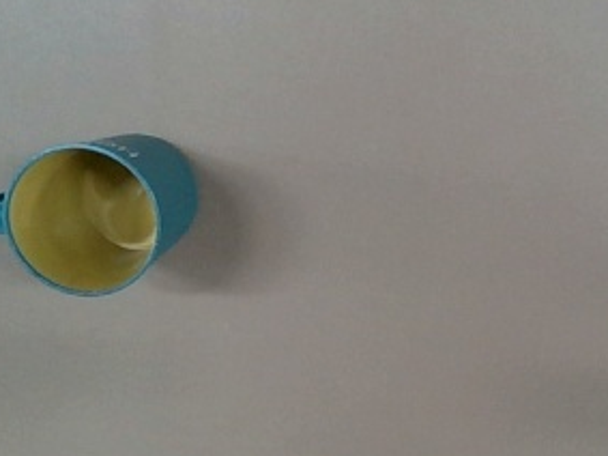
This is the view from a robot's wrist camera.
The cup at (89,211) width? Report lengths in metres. 0.109 m
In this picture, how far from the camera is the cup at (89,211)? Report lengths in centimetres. 52.3 cm
